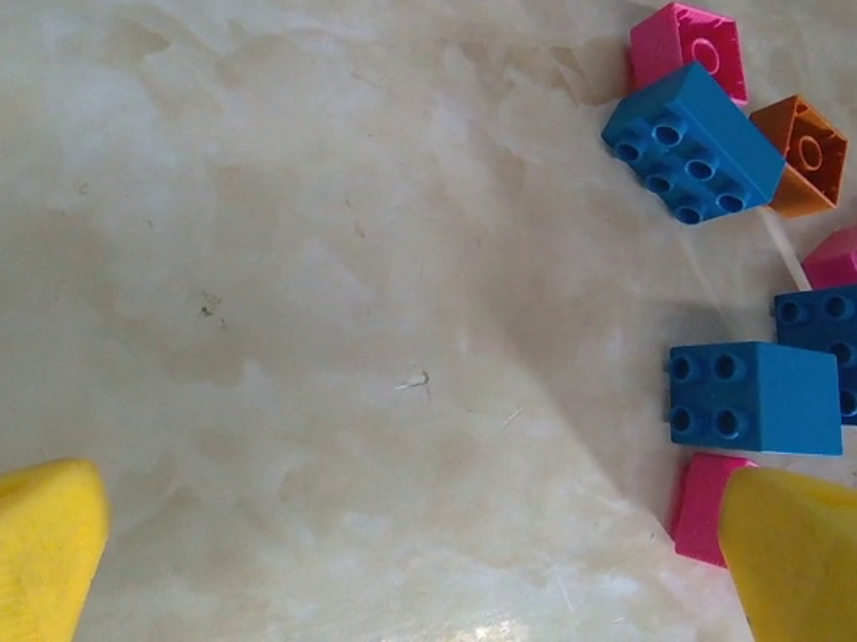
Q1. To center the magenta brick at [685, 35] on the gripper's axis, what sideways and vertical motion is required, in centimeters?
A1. right 9.4 cm; up 5.3 cm

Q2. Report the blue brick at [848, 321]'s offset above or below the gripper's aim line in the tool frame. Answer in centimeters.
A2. down 3.5 cm

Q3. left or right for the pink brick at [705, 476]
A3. right

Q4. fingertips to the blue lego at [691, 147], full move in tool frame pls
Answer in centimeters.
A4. right 8.7 cm; up 2.3 cm; forward 12.0 cm

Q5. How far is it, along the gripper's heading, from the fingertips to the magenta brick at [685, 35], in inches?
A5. 6.2 in

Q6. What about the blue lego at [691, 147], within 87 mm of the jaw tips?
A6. no

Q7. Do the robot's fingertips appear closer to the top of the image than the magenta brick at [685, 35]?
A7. no

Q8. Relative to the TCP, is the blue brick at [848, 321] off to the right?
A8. yes

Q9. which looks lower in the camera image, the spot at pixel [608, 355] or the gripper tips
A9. the gripper tips

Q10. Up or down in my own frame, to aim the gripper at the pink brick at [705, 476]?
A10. down

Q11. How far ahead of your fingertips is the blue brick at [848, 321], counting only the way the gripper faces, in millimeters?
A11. 111 mm

